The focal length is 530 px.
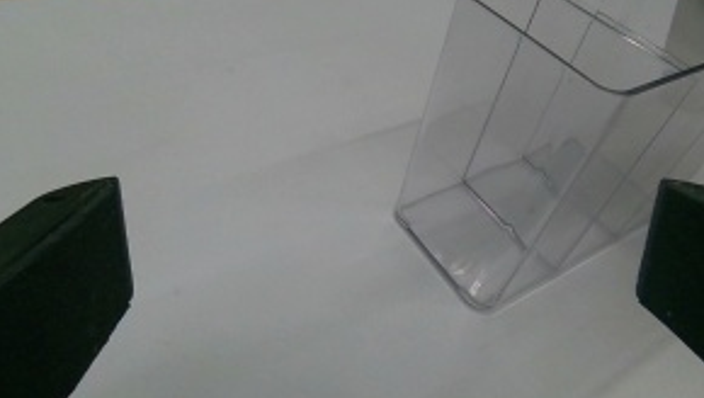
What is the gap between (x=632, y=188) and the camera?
0.612 feet

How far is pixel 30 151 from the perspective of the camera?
22.2 cm

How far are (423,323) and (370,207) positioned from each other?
0.191 ft

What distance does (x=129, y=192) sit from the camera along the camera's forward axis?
215 millimetres

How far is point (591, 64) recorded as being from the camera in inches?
8.12

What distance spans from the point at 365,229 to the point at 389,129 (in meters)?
0.07

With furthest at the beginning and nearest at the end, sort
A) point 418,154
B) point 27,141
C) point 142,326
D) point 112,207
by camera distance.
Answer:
1. point 27,141
2. point 418,154
3. point 142,326
4. point 112,207

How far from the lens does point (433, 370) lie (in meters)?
0.18

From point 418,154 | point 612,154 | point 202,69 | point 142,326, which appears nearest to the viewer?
point 612,154

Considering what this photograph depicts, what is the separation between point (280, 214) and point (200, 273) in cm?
4.2

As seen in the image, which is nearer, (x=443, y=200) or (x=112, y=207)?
(x=112, y=207)

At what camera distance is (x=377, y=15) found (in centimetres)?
34.5

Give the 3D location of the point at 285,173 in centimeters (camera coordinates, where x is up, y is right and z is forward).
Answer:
(1.2, -3.0, 23.6)

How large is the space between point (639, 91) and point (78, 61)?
0.26 m

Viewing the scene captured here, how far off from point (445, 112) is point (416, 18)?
19.5 cm

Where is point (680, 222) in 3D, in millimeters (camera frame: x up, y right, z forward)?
(-4, 53, 85)

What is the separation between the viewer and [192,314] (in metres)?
0.18

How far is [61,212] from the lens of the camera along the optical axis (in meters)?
0.07

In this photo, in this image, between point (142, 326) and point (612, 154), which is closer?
point (612, 154)

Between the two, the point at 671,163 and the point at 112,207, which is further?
the point at 671,163

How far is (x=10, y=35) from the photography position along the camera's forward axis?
0.27 meters

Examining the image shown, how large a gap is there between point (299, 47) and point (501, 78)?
17.9 centimetres

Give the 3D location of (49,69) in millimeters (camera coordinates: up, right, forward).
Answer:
(65, -151, 261)
